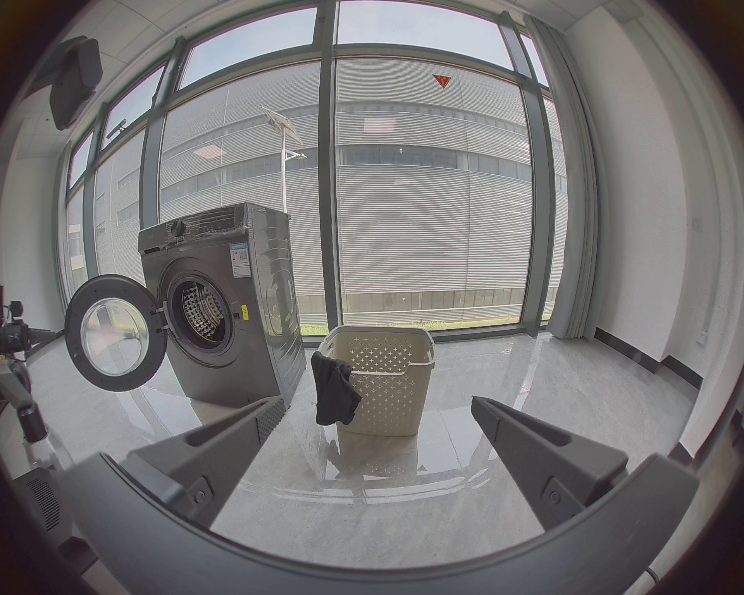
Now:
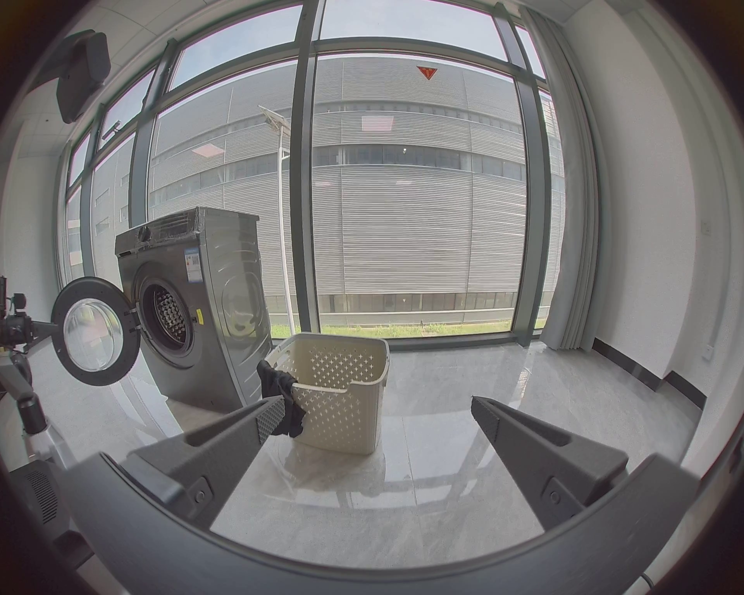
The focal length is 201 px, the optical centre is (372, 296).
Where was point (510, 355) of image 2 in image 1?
[521, 344]
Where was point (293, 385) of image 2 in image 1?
[351, 372]
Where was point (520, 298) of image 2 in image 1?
[527, 291]
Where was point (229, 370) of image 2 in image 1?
[272, 365]
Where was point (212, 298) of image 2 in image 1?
[259, 293]
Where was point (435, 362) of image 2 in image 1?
[455, 352]
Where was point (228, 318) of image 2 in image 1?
[270, 314]
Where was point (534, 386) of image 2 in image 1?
[546, 370]
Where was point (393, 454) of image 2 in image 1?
[434, 434]
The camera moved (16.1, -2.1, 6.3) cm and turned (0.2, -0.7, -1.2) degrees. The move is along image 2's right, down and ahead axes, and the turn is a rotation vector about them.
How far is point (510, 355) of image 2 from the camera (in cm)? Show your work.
In image 1: (521, 344)
Lens distortion: too large to triangulate
Depth: about 113.4 cm
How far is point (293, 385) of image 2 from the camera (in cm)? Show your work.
In image 1: (351, 372)
Lens distortion: too large to triangulate
Depth: about 51.2 cm
